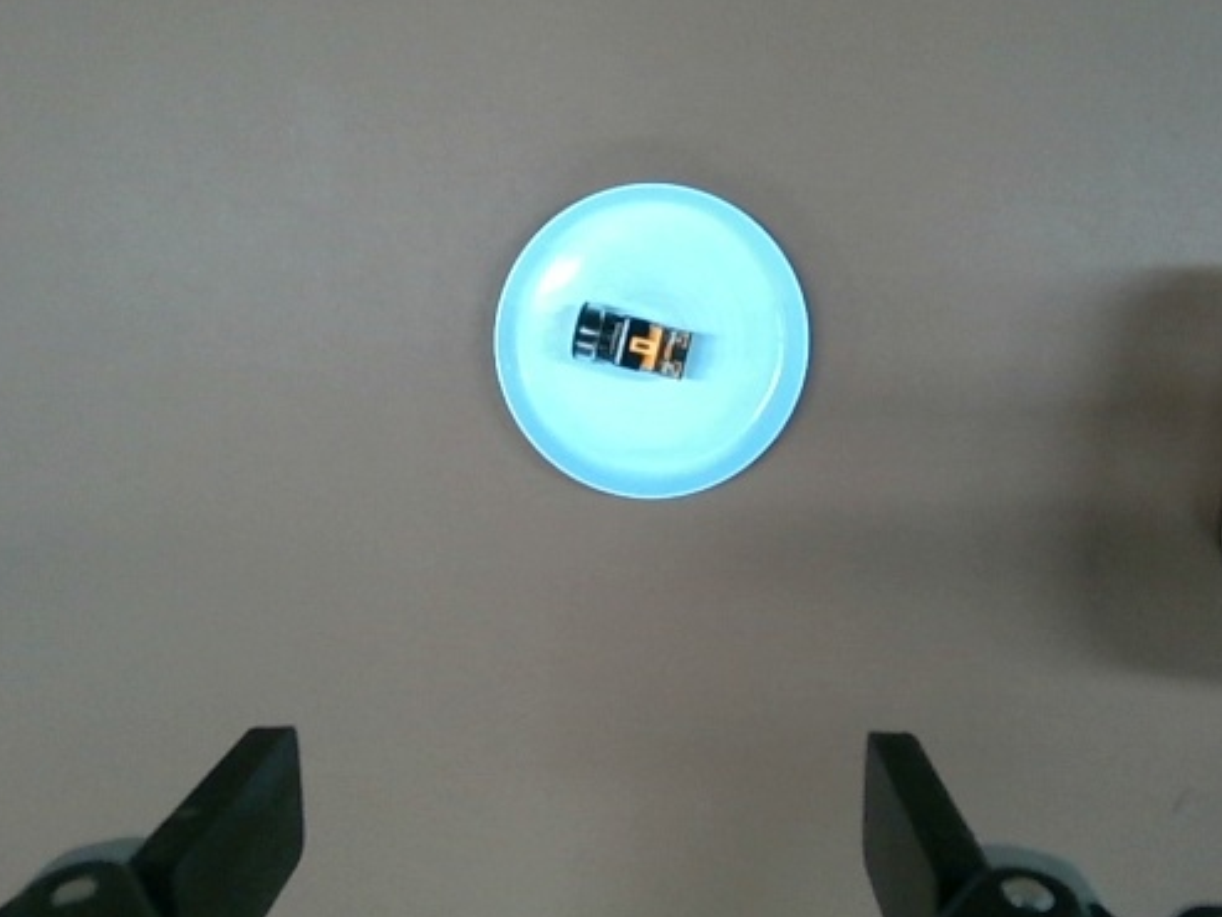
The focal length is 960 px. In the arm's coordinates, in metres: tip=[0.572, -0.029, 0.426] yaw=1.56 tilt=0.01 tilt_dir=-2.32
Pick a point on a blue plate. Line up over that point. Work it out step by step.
Blue plate: at (670, 256)
Where the gripper would land: (632, 468)
Error right in the picture ≈ 0.025 m
Error up in the picture ≈ 0.127 m
Picture right, in the arm's axes = (cos(yaw), sin(yaw)) = (cos(1.56), sin(1.56)) = (0.011, 1.000)
Picture up, in the arm's axes = (-sin(yaw), cos(yaw)) = (-1.000, 0.011)
Move = error right × picture right + error up × picture up = 0.025 × (0.011, 1.000) + 0.127 × (-1.000, 0.011) = (-0.127, 0.026) m
Goal = tip + move = (0.572, -0.029) + (-0.127, 0.026) = (0.445, -0.003) m
Length of the move = √((-0.127)² + 0.026²) = 0.130 m
Lined up before moving (within 0.02 m)? 0.130 ≥ 0.02, so no
